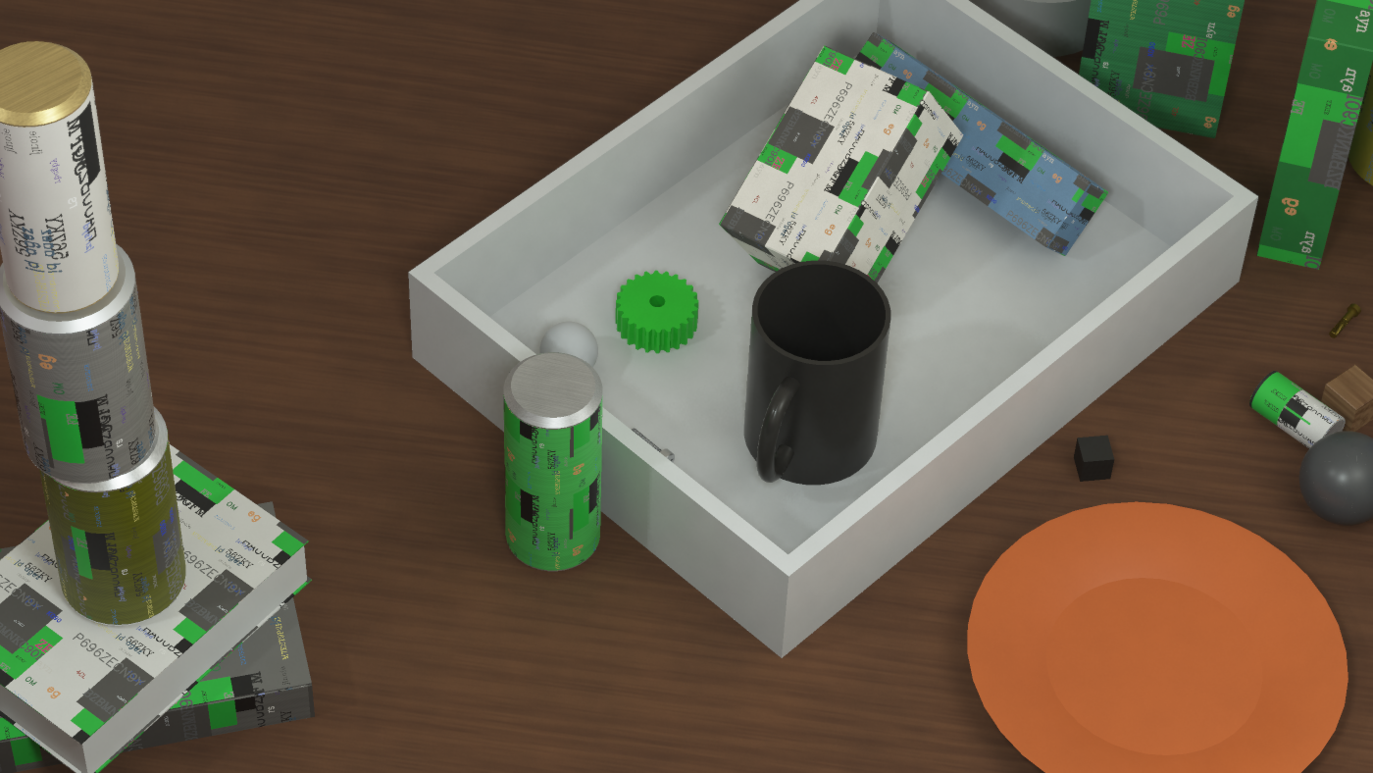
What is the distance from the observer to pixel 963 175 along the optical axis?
81.49 inches

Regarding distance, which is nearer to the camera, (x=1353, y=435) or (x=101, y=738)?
(x=101, y=738)

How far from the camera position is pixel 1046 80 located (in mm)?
2078

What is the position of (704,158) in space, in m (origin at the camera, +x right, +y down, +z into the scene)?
(0.011, -0.140, 2.108)

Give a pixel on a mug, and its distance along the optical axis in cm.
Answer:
(814, 398), 189.3 cm

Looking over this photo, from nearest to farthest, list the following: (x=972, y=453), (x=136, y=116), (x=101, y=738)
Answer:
(x=101, y=738), (x=972, y=453), (x=136, y=116)

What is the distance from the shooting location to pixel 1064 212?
203.8 cm

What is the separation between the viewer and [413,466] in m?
1.956

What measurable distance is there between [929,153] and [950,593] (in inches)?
10.71

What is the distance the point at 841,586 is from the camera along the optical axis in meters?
1.882

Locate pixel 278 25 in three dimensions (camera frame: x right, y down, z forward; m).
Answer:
(-0.261, -0.231, 2.183)

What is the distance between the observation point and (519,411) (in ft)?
5.949

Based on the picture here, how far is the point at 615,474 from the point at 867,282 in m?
0.177

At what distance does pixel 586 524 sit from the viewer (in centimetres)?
188.6

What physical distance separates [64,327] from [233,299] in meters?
0.424

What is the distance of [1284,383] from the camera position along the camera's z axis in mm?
1982

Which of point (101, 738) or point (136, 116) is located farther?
point (136, 116)

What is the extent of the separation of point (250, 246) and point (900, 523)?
44.6cm

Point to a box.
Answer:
[1000, 158]
